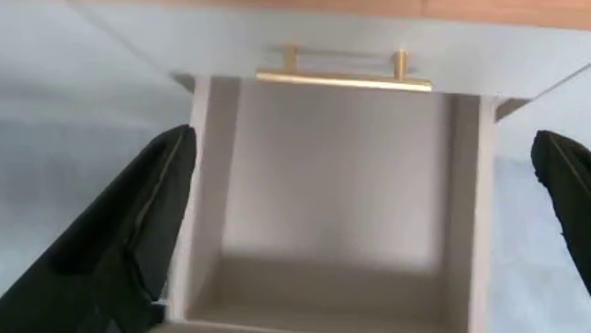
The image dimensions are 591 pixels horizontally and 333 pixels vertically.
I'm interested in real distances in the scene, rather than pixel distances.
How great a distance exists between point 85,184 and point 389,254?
0.775 m

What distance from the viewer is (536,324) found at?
919 millimetres

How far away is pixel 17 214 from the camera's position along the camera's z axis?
1.103 m

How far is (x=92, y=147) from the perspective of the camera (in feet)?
3.584

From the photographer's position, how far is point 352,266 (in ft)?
2.109

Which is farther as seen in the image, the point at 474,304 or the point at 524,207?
the point at 524,207

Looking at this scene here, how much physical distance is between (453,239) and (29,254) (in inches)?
38.42

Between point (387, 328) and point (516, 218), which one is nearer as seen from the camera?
point (387, 328)

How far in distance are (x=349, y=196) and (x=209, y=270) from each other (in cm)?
22.0

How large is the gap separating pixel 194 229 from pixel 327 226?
20.2 cm

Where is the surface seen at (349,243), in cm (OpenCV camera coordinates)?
(8.1, 11.3, 65.0)

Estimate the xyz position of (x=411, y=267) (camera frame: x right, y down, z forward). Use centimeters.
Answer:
(16.8, 14.7, 63.3)

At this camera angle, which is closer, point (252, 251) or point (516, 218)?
point (252, 251)

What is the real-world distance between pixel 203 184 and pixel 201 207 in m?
0.030

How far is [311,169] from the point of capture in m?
0.665

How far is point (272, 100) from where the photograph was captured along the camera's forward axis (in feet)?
2.200

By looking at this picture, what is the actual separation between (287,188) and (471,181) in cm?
26.7

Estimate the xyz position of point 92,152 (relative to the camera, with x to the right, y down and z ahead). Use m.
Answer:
(-0.475, -0.033, 1.092)

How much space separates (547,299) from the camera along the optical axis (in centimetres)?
92.3

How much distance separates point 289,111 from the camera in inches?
26.34

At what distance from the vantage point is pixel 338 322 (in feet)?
1.840
